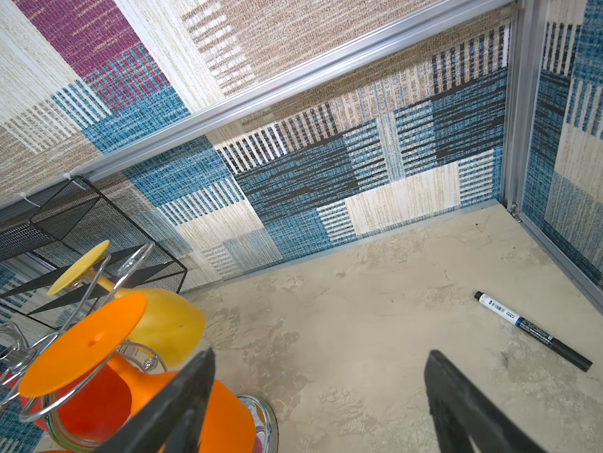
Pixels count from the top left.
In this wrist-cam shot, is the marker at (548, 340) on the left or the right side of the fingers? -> right
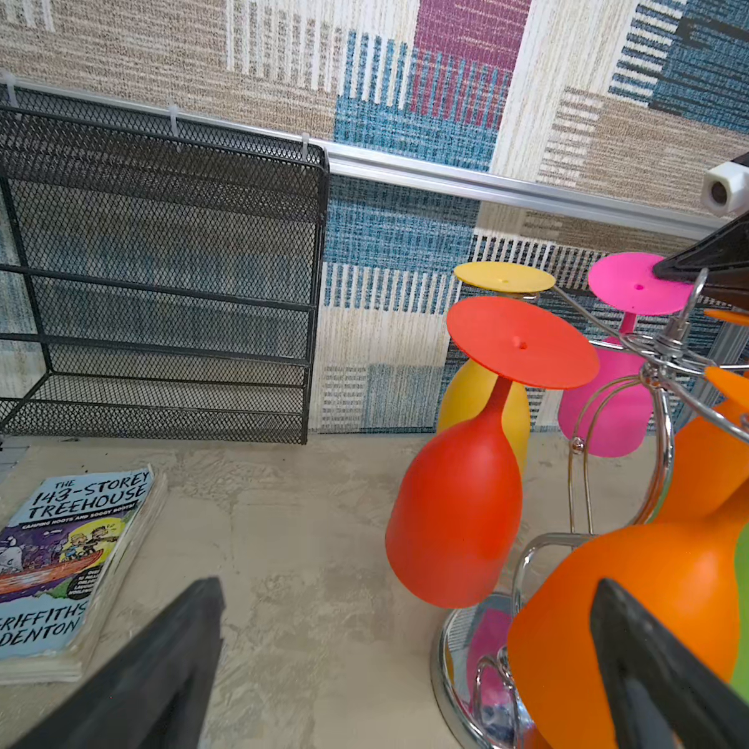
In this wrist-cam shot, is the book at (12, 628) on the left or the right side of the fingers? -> left
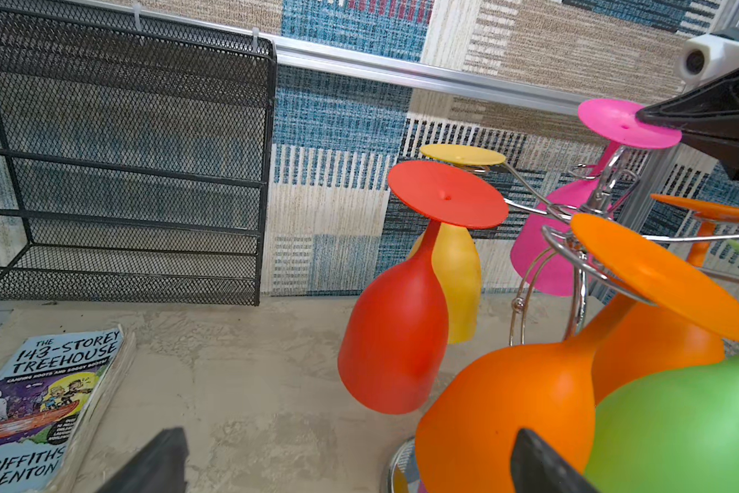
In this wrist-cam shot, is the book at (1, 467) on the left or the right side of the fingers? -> left
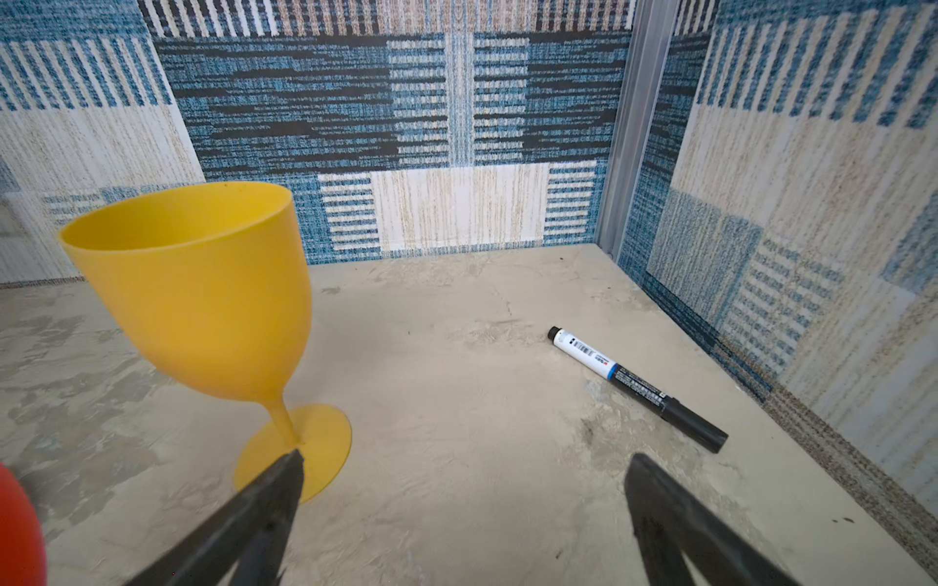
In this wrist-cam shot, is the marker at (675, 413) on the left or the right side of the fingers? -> right
